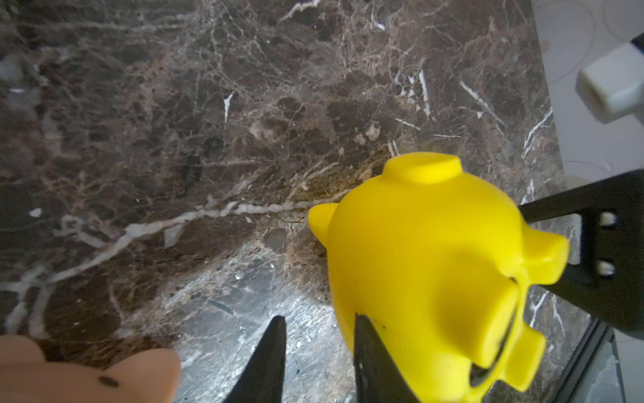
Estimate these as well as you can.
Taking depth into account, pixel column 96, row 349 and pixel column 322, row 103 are 186mm apart.
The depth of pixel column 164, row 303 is 125mm.
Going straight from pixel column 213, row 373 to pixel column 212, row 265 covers 61mm.
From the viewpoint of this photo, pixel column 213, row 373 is 134mm away.
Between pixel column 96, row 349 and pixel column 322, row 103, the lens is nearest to pixel column 96, row 349.
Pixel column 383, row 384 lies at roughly 61mm from the camera.
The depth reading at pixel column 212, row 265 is 135mm.
